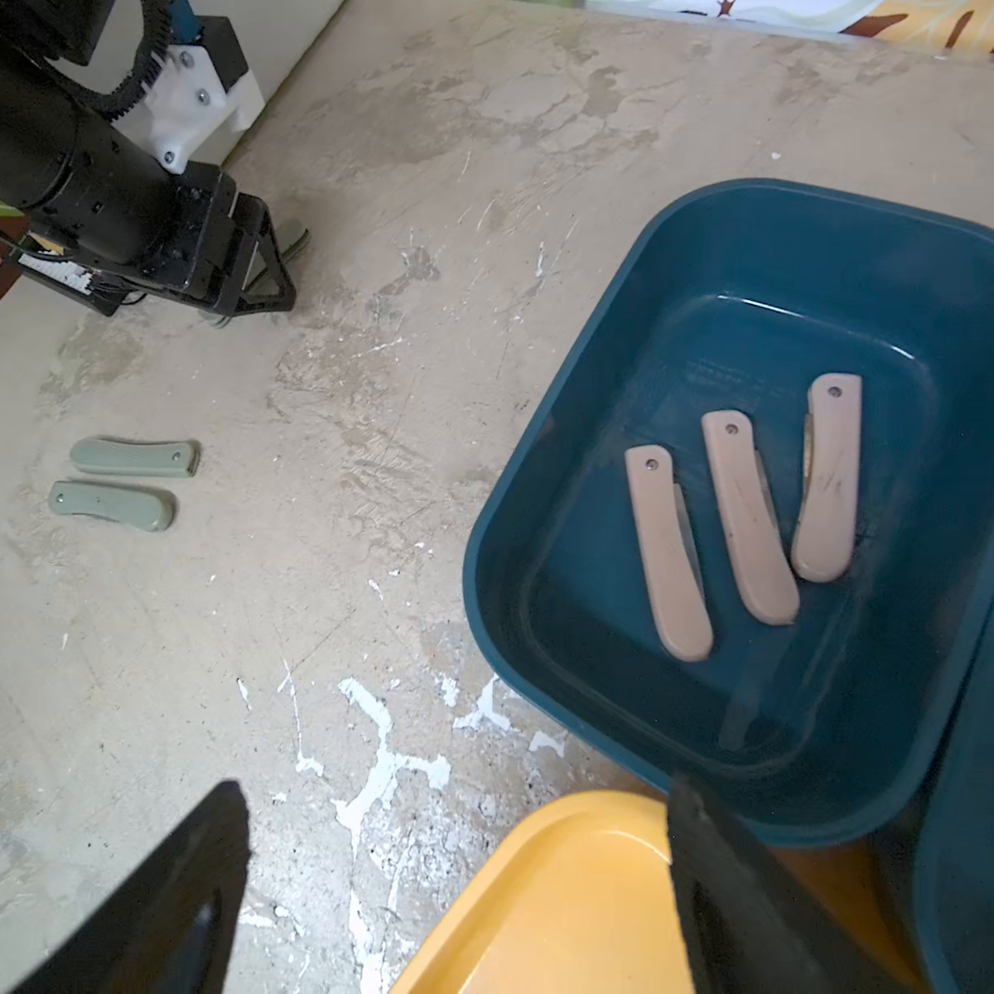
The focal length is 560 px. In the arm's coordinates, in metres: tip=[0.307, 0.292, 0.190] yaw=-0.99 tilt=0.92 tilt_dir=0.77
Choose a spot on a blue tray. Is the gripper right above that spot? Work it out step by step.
Blue tray: at (773, 284)
Where the gripper would land: (547, 790)
Error right in the picture ≈ 0.132 m
Error up in the picture ≈ 0.222 m
Picture right, in the arm's axes = (cos(yaw), sin(yaw)) = (cos(-0.99), sin(-0.99)) = (0.549, -0.836)
Picture up, in the arm's axes = (-sin(yaw), cos(yaw)) = (0.836, 0.549)
Move = error right × picture right + error up × picture up = 0.132 × (0.549, -0.836) + 0.222 × (0.836, 0.549) = (0.258, 0.012) m
Goal = tip + move = (0.307, 0.292) + (0.258, 0.012) = (0.565, 0.304) m
Distance to move = √(0.258² + 0.012²) = 0.258 m
Lined up (within 0.02 m)? 0.258 ≥ 0.02, so no
